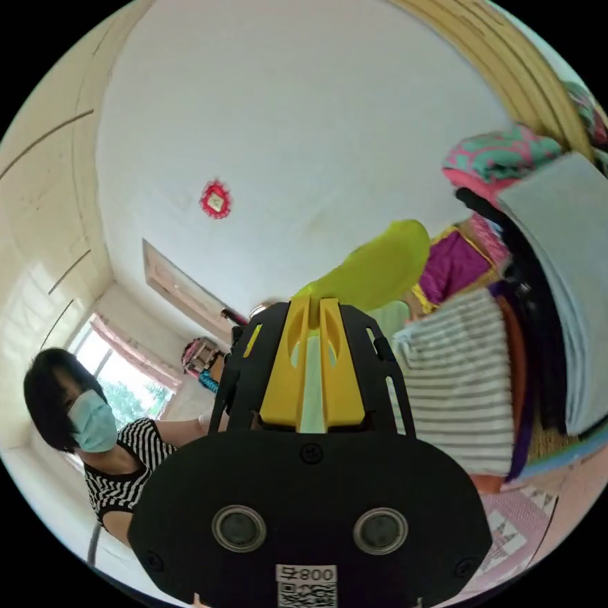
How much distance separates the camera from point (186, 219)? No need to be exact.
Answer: Close to 126 centimeters.
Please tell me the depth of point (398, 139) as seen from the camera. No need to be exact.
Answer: It's roughly 56 centimeters from the lens.
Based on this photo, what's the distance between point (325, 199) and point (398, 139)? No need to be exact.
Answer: Looks like 45 centimeters.
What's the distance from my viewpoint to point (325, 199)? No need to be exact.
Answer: Point (325, 199) sits about 89 centimeters away.
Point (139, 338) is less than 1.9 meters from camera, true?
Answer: nope
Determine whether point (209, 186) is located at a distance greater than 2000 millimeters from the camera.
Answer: nope
